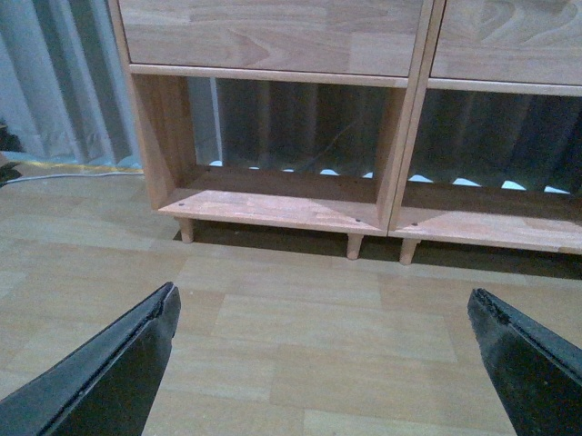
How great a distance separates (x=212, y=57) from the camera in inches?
28.38

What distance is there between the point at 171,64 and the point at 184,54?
0.040 meters

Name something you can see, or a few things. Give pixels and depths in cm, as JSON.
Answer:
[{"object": "pale wood-look floor", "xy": [299, 363], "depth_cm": 68.6}]

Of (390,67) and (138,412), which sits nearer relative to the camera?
(138,412)

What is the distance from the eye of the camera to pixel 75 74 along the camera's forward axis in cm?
114.6

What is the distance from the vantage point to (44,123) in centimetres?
126.3

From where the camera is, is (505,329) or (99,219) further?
(99,219)

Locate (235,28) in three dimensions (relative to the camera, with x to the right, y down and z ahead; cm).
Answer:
(-10.5, -36.9, 68.3)

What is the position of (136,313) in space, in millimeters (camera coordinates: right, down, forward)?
(-36, 21, 84)

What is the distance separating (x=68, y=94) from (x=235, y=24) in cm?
79.2

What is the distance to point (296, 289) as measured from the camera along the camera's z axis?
2.799 feet

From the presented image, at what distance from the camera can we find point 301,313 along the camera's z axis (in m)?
0.793

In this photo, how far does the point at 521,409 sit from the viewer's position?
0.081m

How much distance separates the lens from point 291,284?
0.867 metres

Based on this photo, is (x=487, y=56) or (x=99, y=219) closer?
(x=487, y=56)

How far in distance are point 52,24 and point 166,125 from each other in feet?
1.751

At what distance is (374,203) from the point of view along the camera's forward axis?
3.217 feet

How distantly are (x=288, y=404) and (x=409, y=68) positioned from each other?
0.641 meters
